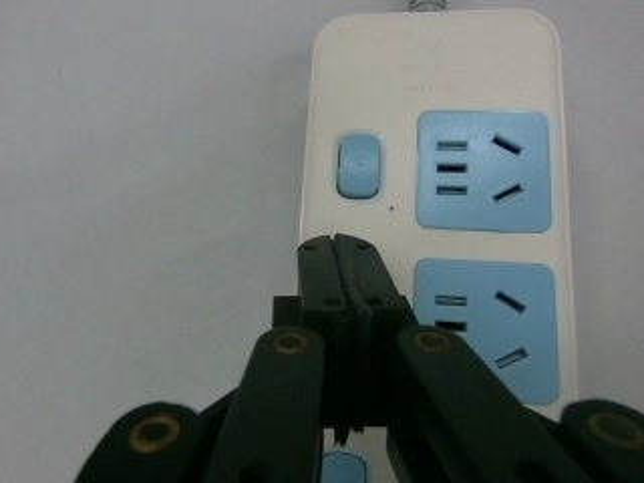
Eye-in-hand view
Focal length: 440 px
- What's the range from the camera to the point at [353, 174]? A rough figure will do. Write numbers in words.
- twelve centimetres
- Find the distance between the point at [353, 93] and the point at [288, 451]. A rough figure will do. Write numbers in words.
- ten centimetres
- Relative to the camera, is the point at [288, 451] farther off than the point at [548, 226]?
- no
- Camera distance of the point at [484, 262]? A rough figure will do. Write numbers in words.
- eleven centimetres
